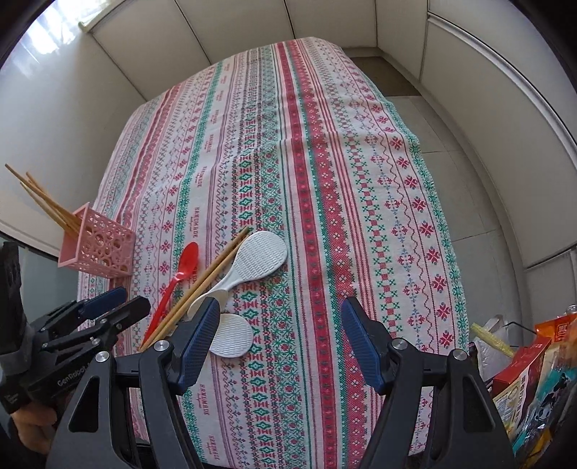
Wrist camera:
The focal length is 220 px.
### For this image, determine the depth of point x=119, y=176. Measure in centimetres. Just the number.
36.3

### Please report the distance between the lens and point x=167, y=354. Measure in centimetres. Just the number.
6.7

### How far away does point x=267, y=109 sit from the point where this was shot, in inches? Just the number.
12.2

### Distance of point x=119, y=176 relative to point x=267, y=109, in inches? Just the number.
13.2

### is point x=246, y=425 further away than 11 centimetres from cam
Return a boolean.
true

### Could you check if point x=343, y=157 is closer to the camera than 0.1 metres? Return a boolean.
false

